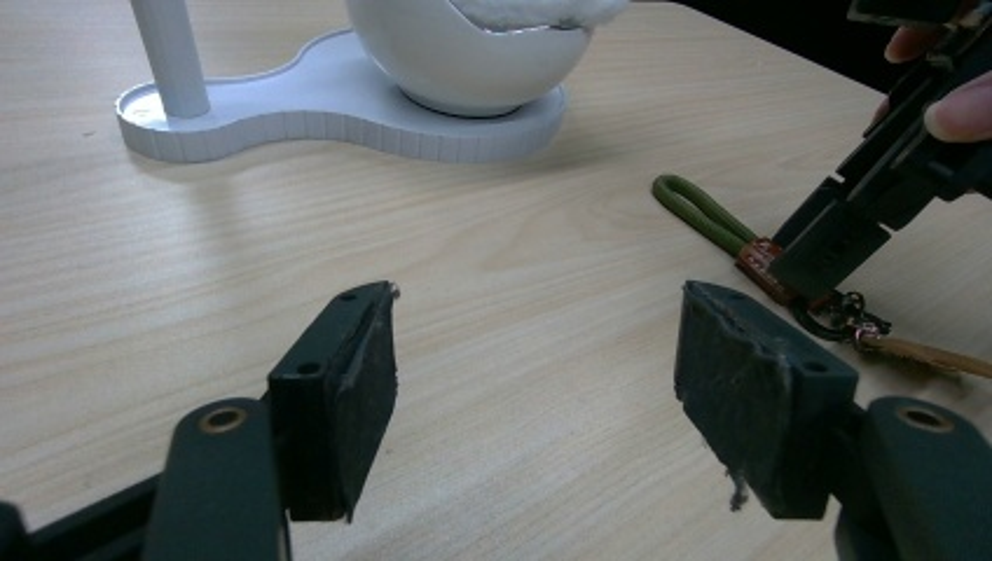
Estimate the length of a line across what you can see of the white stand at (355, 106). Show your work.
Real size ≈ 19.9 cm
Opposite edges: (156, 78), (552, 134)
Apparent size = √((552 - 156)² + (134 - 78)²) = 400 px
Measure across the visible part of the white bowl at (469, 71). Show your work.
Real size ≈ 10.6 cm
Opposite edges: (358, 39), (563, 80)
Apparent size = √((563 - 358)² + (80 - 39)²) = 209 px
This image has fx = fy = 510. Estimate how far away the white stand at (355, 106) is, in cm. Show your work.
Depth = focal length · real size / apparent size = 510 · 19.9 / 400 = 25.4 cm
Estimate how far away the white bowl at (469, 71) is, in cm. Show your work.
Depth = focal length · real size / apparent size = 510 · 10.6 / 209 = 25.9 cm
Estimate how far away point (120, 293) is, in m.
0.170
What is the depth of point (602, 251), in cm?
23.6
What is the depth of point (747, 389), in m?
0.079
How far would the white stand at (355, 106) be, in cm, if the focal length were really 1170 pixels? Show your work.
Depth = focal length · real size / apparent size = 1170 · 19.9 / 400 = 58.2 cm
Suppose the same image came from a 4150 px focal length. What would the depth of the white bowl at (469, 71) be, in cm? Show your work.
Depth = focal length · real size / apparent size = 4150 · 10.6 / 209 = 210.5 cm
